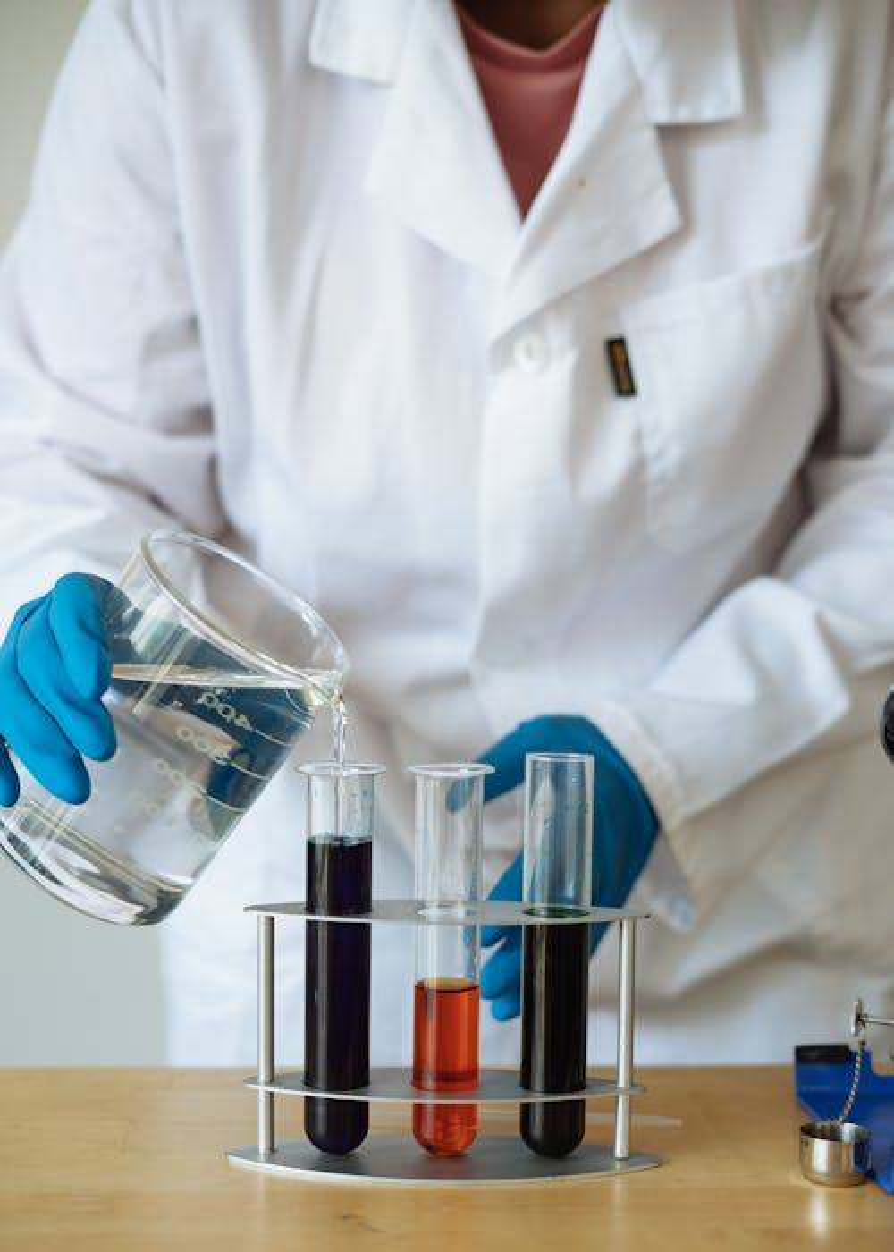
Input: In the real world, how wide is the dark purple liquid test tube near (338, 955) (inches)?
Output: 0.9 inches
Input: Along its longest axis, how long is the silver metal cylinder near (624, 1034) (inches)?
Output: 3.6 inches
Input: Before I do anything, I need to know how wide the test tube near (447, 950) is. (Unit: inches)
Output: 0.9 inches
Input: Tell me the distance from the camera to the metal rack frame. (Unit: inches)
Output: 37.1 inches
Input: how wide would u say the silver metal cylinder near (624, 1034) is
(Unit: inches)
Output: 0.2 inches
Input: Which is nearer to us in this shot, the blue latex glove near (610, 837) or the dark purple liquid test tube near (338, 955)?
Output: the dark purple liquid test tube
